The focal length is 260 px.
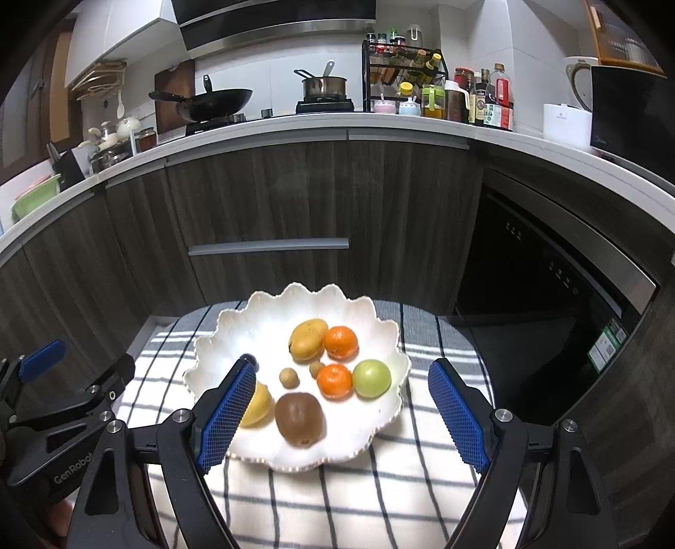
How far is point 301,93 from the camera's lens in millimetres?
958

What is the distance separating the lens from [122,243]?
0.786m

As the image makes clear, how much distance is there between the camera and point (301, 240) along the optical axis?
0.819m

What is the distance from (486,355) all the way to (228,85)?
157.5cm

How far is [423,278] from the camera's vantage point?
0.900 m

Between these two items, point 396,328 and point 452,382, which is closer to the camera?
point 452,382

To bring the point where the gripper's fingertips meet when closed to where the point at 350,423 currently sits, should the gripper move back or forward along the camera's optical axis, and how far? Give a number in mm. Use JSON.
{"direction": "forward", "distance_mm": 158}

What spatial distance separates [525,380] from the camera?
1.577ft

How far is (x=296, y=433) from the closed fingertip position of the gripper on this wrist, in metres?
0.172

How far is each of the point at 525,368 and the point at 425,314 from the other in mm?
315

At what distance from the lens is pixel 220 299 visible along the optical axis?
0.962 meters

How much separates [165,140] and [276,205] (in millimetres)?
964

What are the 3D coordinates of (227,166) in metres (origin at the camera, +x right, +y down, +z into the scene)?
(-0.341, -0.369, 0.659)

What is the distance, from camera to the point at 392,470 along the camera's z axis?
24.3 centimetres

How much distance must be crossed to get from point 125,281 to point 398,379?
1.172m

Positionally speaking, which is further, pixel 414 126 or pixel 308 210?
pixel 308 210

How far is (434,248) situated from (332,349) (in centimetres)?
61.4

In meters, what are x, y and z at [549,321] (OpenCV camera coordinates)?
(0.420, 0.063, 0.401)

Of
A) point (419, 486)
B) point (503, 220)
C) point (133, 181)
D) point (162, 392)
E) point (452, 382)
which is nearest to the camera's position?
point (452, 382)

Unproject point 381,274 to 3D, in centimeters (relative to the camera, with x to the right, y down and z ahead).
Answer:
(13.6, -5.4, 89.2)

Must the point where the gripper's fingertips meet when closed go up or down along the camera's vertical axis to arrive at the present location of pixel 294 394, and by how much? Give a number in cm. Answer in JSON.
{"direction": "down", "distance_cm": 8.0}

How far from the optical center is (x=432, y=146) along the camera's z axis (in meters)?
0.626

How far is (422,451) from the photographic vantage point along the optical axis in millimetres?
258

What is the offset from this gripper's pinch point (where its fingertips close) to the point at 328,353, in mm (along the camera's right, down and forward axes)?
(-19, 54, 236)

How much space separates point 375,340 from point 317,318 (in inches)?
3.85

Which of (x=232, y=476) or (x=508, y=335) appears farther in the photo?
(x=508, y=335)

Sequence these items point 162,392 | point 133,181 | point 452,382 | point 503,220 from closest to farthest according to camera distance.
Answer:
point 452,382 < point 162,392 < point 503,220 < point 133,181
